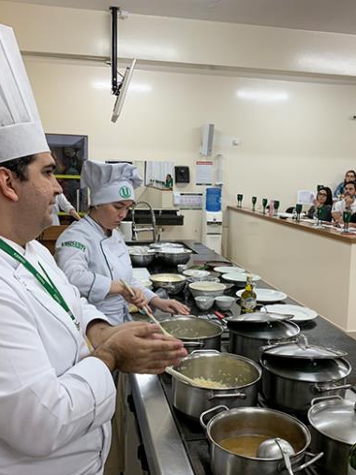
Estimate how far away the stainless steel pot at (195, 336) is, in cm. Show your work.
Endpoints: (163, 328), (223, 328)
Actual size ~ 22.8 cm
Size in pixels = 223 - 163 = 60 px
Focal length ~ 480 px
Distance = focal length * actual size / size in pixels = 480 * 22.8 / 60 = 182.4 cm
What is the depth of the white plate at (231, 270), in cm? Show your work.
Endpoints: (213, 269), (245, 269)
Actual size ~ 20.1 cm
Size in pixels = 245 - 213 = 32 px
Distance = focal length * actual size / size in pixels = 480 * 20.1 / 32 = 301.5 cm
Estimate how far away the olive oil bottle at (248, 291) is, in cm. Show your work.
Endpoints: (249, 274), (249, 312)
Actual size ~ 16.4 cm
Size in pixels = 312 - 274 = 38 px
Distance = focal length * actual size / size in pixels = 480 * 16.4 / 38 = 207.2 cm
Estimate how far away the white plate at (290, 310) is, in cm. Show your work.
Endpoints: (263, 306), (316, 318)
Actual size ~ 24.8 cm
Size in pixels = sqrt((316 - 263)**2 + (318 - 306)**2) = 54 px
Distance = focal length * actual size / size in pixels = 480 * 24.8 / 54 = 220.4 cm
